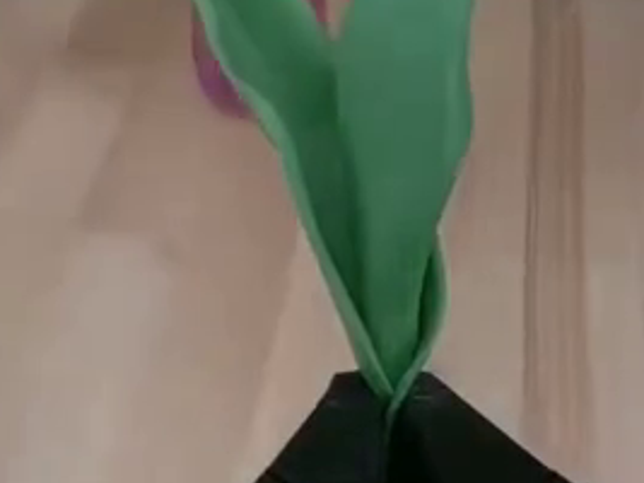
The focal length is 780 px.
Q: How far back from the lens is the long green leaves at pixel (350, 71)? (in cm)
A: 11.1 cm
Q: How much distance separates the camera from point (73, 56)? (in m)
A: 0.397 m
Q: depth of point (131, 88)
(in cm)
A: 38.4 cm
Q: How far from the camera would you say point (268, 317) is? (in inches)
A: 12.2 in
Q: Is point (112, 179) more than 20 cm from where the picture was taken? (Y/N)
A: Y
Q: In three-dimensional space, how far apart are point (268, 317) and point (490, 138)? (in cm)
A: 13.8 cm
